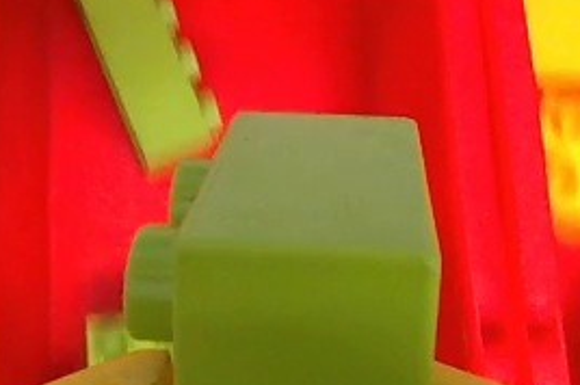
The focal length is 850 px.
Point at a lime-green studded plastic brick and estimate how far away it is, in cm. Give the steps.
Pixel: (291, 284)
Endpoints: (176, 361), (429, 361)
Size in the image = 429 - 176 = 253 px
Real size ≈ 1.9 cm
Distance = focal length * real size / size in the image = 850 * 1.9 / 253 = 6.4 cm
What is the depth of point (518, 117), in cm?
19.3
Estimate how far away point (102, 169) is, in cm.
25.6
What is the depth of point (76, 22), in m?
0.263
